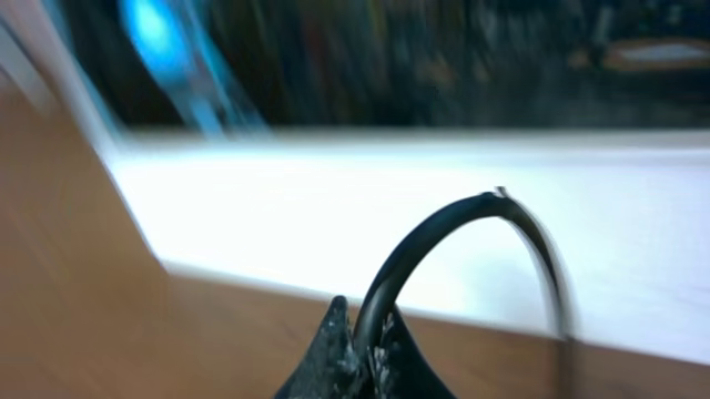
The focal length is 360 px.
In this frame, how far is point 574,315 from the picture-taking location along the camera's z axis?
62.2 cm

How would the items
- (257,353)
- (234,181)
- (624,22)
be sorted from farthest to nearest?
1. (234,181)
2. (257,353)
3. (624,22)

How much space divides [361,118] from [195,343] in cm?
55.1

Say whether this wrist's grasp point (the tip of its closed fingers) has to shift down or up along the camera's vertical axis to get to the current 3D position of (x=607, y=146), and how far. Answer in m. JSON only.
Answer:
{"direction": "up", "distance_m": 0.103}

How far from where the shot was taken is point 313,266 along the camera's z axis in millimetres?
796

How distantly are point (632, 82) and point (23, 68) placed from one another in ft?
3.656

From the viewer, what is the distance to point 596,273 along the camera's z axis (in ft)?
1.866

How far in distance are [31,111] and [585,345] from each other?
1192 millimetres

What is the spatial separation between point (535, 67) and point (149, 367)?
84.7 centimetres

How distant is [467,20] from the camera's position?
1.695 ft

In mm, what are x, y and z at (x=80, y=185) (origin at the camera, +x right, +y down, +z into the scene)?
(-665, -30, 874)

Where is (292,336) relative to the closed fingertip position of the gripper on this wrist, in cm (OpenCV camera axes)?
(-11.6, 23.8, 61.1)

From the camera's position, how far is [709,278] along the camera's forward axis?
512 mm

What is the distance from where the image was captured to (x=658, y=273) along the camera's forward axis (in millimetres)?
533

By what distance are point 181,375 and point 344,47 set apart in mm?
649

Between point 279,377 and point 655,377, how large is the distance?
0.613 m

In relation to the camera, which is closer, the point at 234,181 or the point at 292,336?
the point at 292,336

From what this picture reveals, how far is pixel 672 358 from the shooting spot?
0.584 meters

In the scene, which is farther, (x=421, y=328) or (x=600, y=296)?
(x=421, y=328)

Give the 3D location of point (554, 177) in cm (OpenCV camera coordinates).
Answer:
(29.5, -2.9, 52.1)

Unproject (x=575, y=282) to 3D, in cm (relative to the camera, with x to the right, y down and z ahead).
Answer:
(36.9, 13.9, 58.9)

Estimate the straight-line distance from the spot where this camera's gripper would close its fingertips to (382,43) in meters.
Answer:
0.530

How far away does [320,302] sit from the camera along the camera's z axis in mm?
772

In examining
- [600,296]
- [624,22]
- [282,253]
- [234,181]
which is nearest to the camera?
[624,22]

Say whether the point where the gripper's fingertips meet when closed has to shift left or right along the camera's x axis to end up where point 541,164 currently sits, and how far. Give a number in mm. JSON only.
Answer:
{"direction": "right", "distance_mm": 276}

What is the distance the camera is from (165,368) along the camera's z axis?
0.675 meters
